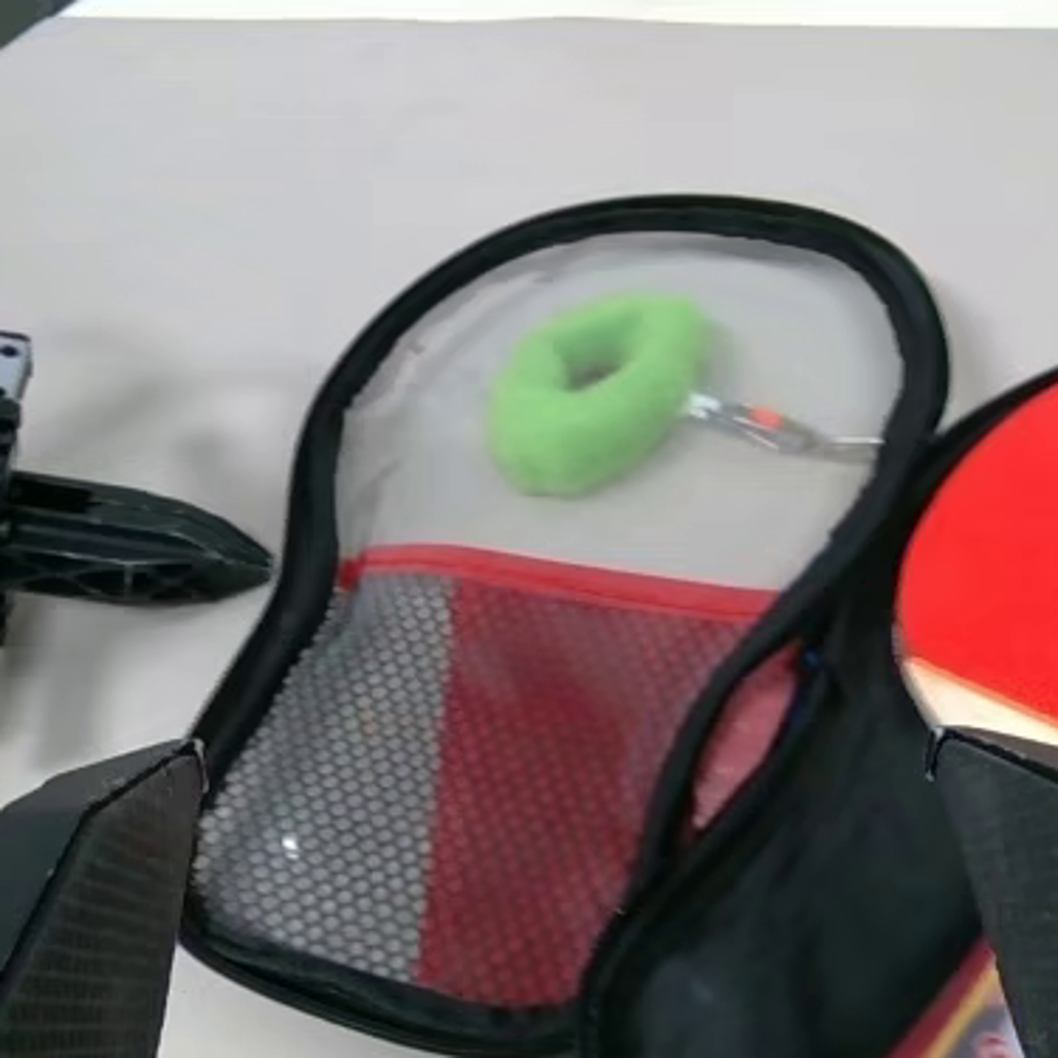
Query: If a report wrongly lists one of the soft zip case at column 596, row 472 or the green plush charm at column 591, row 393 as the larger, which one does it list?
Result: the green plush charm
Query: Which would need a smaller patch of clear table to be put down, the green plush charm at column 591, row 393 or the soft zip case at column 596, row 472?
Result: the green plush charm
